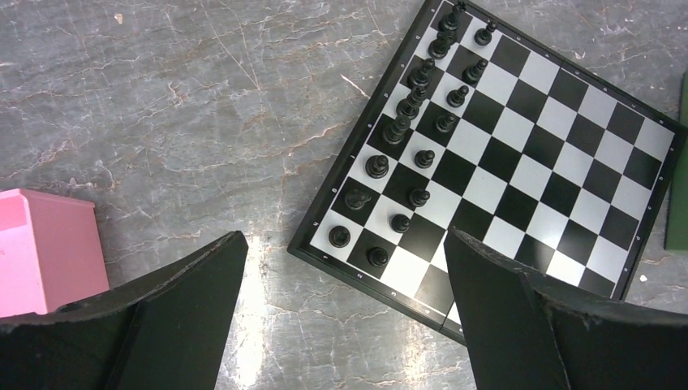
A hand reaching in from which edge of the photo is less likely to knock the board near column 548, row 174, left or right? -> Left.
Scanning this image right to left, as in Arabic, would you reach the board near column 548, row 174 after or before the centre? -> Before.
